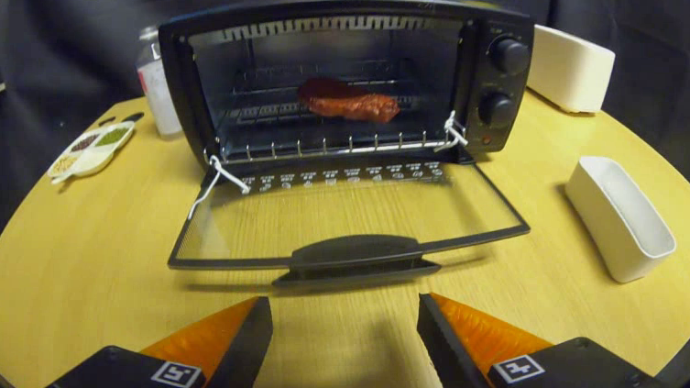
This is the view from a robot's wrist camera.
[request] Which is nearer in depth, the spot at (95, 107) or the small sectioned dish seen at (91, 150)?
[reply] the small sectioned dish seen at (91, 150)
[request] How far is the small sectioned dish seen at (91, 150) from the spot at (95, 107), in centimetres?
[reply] around 39 cm
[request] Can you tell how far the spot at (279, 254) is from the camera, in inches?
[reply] around 9 in
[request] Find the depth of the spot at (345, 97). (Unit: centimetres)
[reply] around 27 cm
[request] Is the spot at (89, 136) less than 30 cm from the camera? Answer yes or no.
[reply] no
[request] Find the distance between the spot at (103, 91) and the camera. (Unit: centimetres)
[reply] around 55 cm
